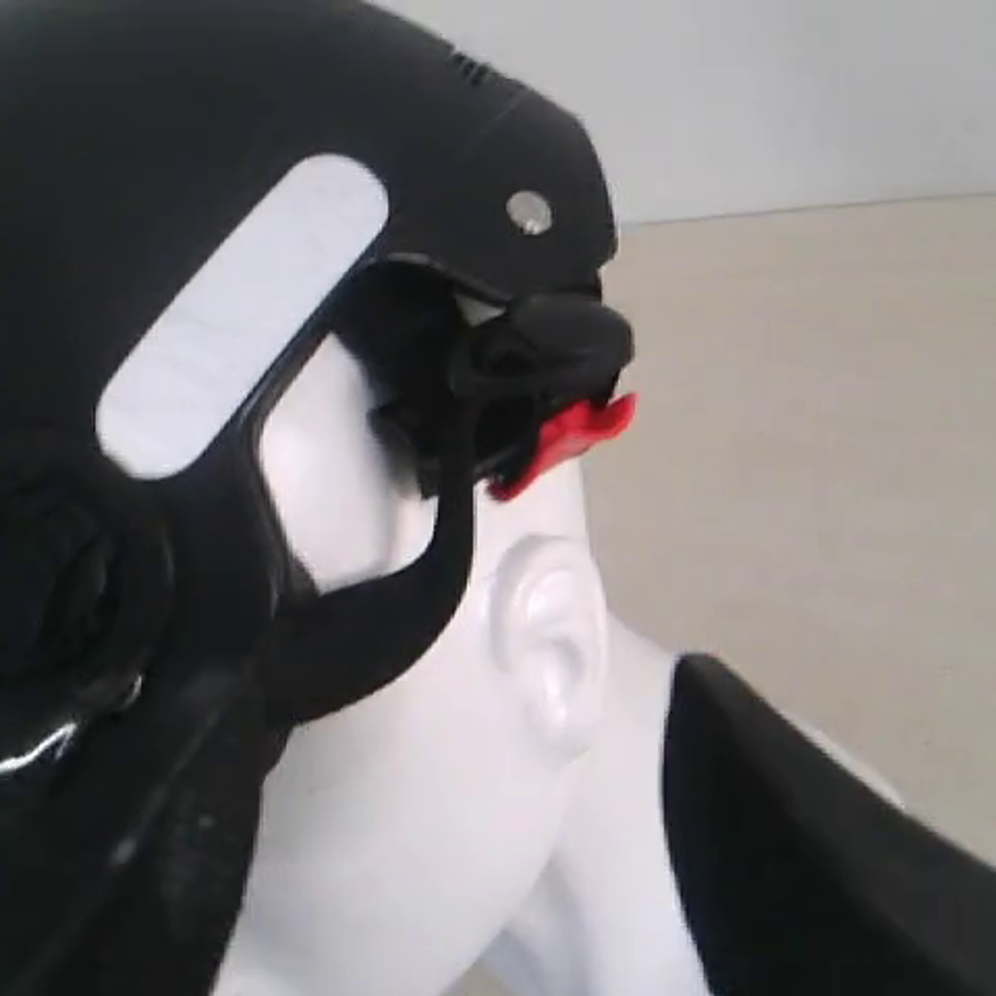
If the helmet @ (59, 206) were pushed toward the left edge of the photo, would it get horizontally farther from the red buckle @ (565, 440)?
Yes.
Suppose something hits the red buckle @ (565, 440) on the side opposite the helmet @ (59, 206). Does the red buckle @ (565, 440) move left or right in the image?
Left.
